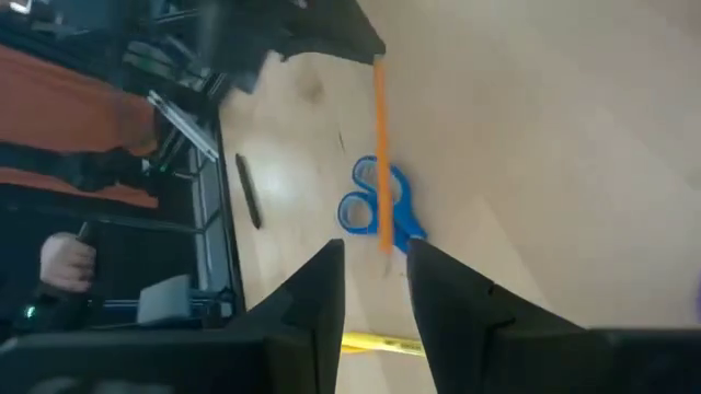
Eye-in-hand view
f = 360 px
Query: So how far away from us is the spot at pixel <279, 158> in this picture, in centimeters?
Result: about 46.1cm
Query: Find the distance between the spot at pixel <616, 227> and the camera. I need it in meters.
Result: about 0.198m
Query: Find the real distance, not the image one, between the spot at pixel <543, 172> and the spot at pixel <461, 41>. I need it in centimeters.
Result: about 13.6cm
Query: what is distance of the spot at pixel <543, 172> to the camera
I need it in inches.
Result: about 9.1in
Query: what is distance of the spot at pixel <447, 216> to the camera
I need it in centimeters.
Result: about 27.5cm
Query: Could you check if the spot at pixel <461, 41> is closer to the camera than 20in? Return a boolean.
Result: true
